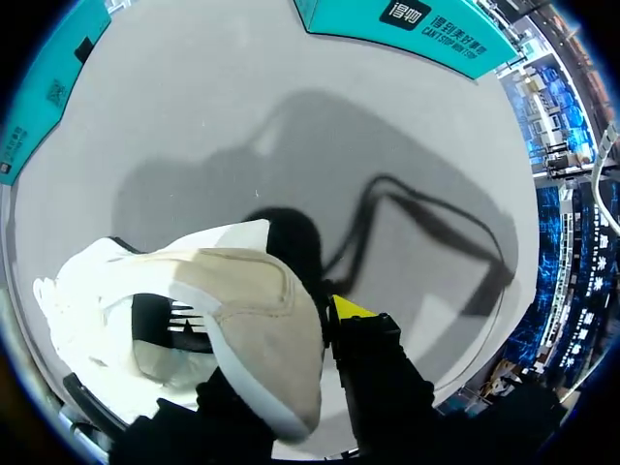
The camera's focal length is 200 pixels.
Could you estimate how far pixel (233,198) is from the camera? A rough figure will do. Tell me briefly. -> In this image, the depth of pixel (233,198) is roughly 6 inches.
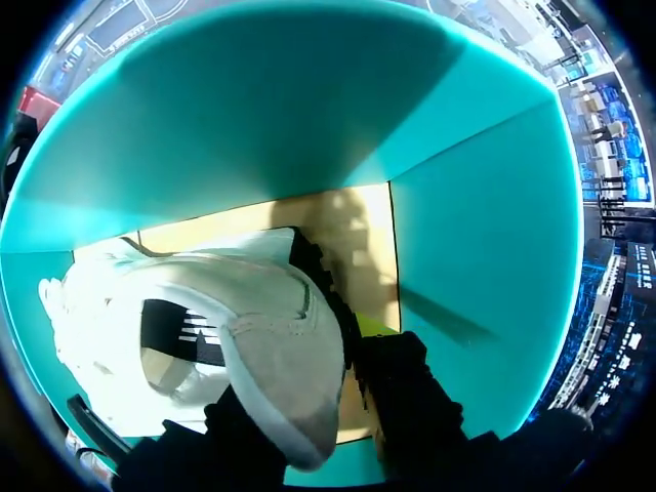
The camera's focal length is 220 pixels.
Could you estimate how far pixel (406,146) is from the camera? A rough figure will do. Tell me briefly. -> In this image, the depth of pixel (406,146) is roughly 3 inches.
